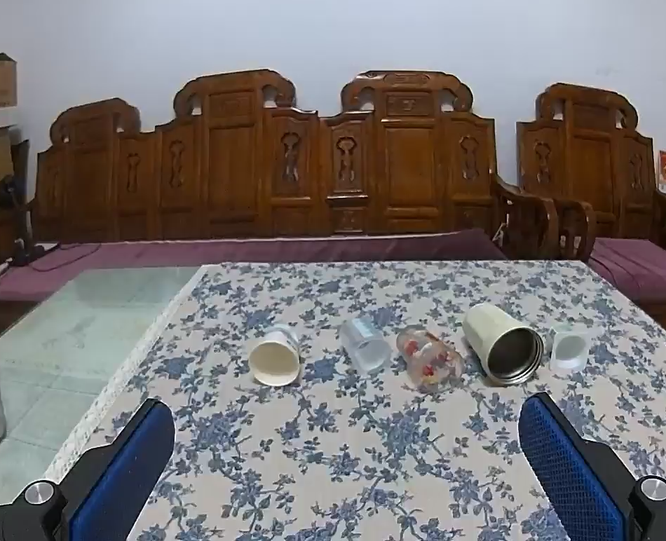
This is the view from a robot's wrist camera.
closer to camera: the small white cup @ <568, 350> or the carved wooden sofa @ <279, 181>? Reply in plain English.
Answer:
It looks like the small white cup is nearer.
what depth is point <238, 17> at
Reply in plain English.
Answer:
About 1.56 m.
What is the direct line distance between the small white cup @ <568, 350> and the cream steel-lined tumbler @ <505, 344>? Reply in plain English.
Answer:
Around 0.11 m, point to point.
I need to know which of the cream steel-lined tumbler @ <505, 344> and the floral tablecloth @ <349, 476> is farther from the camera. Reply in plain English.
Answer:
The cream steel-lined tumbler is further.
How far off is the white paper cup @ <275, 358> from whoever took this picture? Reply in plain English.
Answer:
It's 0.59 m away.
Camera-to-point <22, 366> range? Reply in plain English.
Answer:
0.63 m or so.
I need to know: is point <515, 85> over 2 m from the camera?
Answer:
no
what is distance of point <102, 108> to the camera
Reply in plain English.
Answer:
Depth: 1.68 m.
